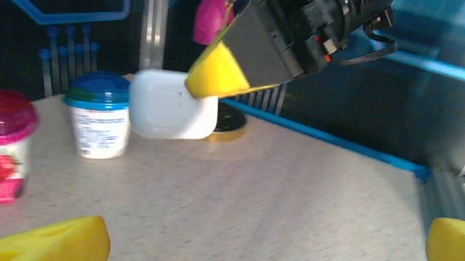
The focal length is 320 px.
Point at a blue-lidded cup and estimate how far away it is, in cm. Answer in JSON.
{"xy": [97, 98], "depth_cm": 42.6}
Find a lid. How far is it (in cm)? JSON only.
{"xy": [17, 110], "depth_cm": 34.8}
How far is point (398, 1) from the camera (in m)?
0.619
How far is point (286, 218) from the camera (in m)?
0.445
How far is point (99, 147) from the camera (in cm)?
46.2
